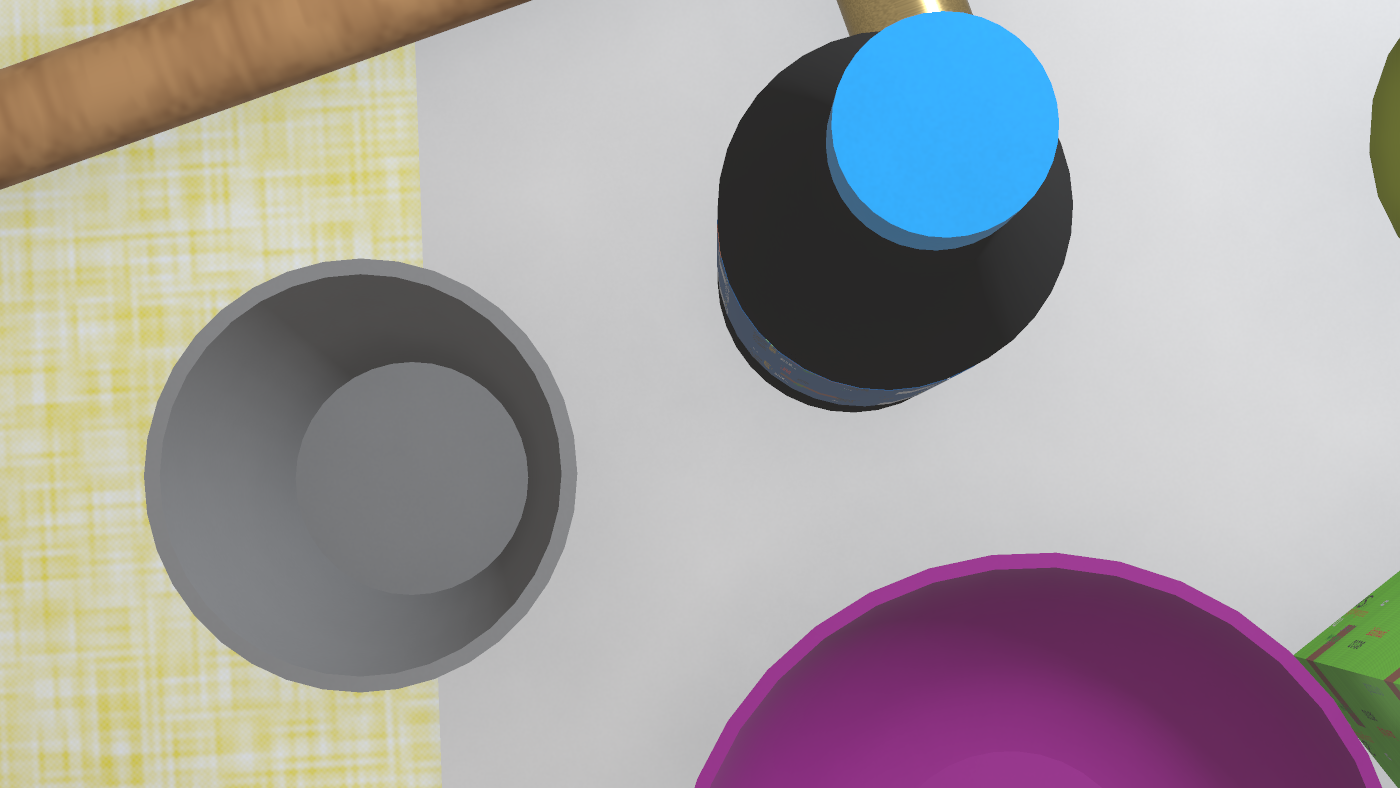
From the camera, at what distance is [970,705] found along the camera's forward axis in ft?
1.808

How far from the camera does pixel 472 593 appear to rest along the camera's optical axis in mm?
532

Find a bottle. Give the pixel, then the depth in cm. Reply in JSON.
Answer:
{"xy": [892, 211], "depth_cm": 33.0}

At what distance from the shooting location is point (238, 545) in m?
0.510

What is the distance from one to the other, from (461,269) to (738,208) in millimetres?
160

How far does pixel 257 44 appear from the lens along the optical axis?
1.770ft

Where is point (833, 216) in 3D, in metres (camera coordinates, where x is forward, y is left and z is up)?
(0.368, -0.020, 0.026)

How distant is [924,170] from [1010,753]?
0.250 m

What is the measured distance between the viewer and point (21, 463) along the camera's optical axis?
562 millimetres

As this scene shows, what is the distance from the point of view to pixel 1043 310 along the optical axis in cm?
56.1

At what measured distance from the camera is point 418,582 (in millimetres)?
555

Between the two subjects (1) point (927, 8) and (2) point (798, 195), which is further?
(1) point (927, 8)

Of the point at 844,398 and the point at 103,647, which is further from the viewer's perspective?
the point at 103,647

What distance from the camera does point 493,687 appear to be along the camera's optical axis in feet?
1.831

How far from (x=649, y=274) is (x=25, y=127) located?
139mm

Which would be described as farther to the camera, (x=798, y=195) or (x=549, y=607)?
(x=549, y=607)

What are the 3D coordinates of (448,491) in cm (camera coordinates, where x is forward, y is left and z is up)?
(55.6, 5.6, -2.2)

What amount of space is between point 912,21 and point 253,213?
26.6cm
